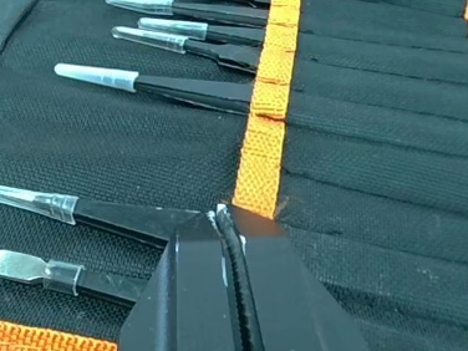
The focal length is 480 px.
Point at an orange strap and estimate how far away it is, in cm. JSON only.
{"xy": [263, 142], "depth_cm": 13.1}
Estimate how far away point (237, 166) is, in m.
0.128
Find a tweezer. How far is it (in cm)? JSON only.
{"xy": [233, 56], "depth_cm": 15.7}
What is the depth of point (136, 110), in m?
0.145
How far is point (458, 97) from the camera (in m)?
0.147
